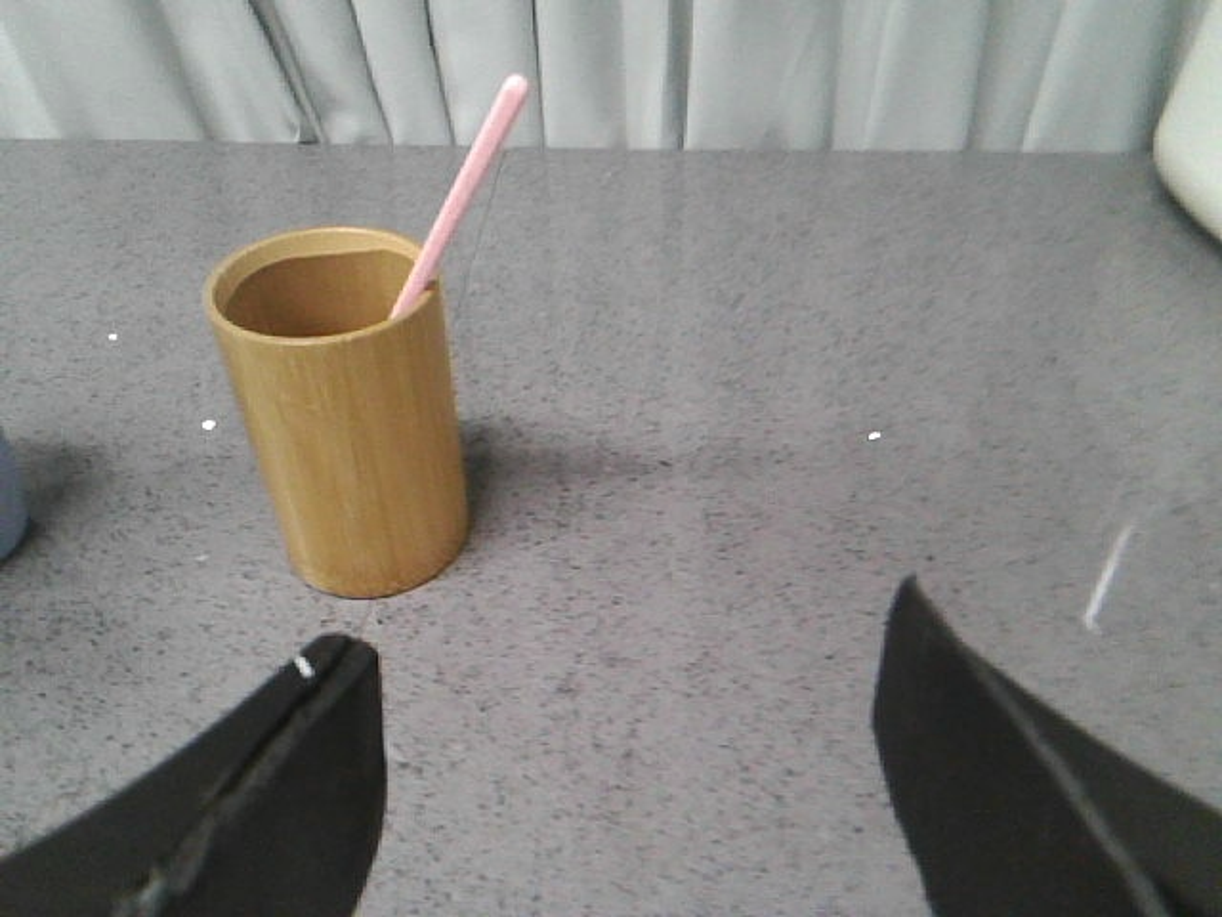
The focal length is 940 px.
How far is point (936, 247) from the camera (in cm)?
61.5
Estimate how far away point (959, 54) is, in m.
0.672
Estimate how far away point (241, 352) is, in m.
0.318
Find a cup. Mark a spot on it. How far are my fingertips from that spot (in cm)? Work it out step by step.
Where the fingertips would meet: pixel (629, 694), depth ≈ 11.7 cm
Cup: pixel (346, 390), depth ≈ 32.5 cm
Ahead = object depth − fingertip depth = 32.5 − 11.7 = 20.8 cm
Right of the fingertips ≈ -9.2 cm
Down from the fingertips ≈ -4.8 cm
Straight-line distance = √(ahead² + right² + down²) = √(20.8² + (-9.2)² + (-4.8)²) = 23.2 cm
